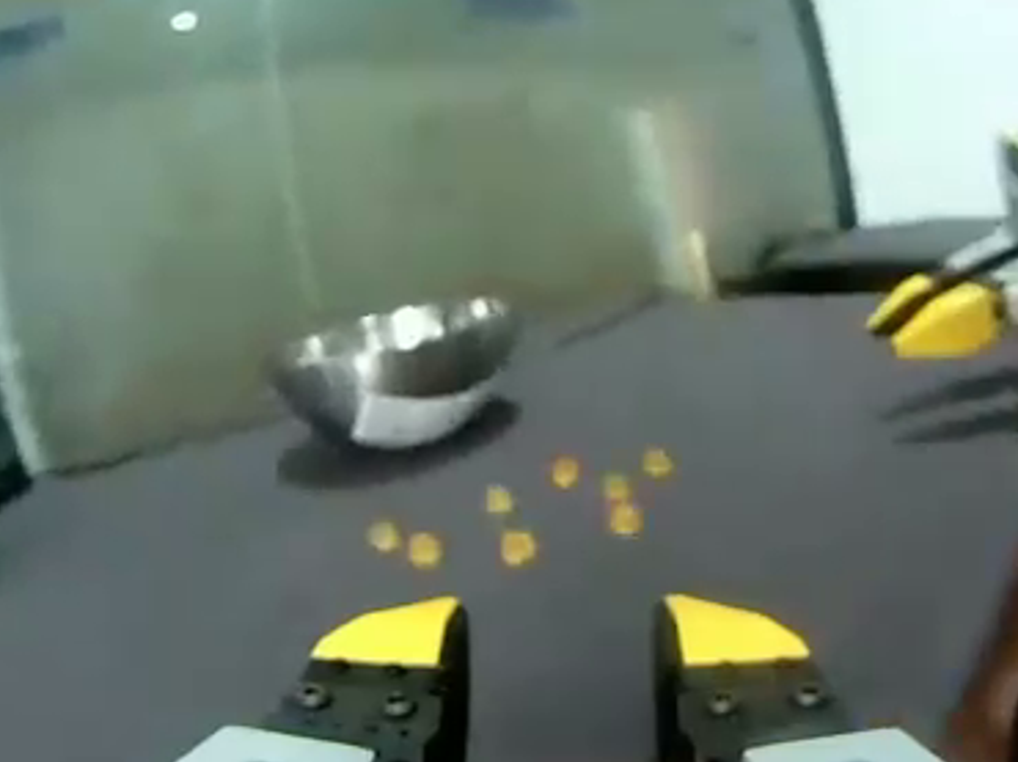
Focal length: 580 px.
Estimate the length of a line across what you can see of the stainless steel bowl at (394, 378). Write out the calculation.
Real size ≈ 16.7 cm
Edge pixels: (292, 406), (511, 351)
Size in the image = √((511 − 292)² + (406 − 351)²) = 226 px
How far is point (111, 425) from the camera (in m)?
0.550
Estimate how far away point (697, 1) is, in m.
1.118
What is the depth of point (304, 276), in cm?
69.6
